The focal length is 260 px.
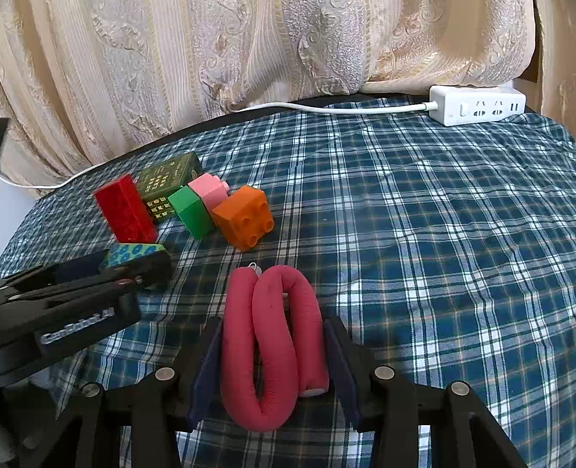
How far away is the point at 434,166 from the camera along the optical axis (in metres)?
0.203

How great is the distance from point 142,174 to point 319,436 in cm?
27.5

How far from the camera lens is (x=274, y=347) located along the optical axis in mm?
101

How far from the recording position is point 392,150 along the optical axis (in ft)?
0.767

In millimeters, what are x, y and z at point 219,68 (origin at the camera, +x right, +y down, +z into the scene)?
(-97, -248, 329)

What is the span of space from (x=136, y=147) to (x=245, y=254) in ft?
1.389

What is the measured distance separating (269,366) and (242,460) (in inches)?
2.04

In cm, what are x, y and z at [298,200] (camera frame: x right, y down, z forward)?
(0.8, -2.6, 20.6)

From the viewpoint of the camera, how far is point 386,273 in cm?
14.3

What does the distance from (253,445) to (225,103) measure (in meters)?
0.432

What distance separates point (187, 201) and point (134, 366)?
123 millimetres

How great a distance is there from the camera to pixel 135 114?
1.258ft

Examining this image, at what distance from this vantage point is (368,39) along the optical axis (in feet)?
0.812

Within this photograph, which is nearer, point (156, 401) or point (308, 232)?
point (156, 401)

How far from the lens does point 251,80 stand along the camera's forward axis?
33.8cm

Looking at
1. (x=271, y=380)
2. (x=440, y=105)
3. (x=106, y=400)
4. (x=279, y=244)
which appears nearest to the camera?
(x=106, y=400)

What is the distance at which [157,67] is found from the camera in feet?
1.066

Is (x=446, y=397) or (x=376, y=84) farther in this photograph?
(x=376, y=84)

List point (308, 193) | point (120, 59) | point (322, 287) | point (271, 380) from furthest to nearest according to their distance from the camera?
point (120, 59) > point (308, 193) > point (322, 287) > point (271, 380)

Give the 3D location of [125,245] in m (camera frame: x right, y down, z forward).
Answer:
(-0.125, 0.007, 0.177)

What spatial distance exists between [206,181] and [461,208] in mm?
196

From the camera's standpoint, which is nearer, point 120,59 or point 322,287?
point 322,287

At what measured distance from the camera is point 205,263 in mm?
180
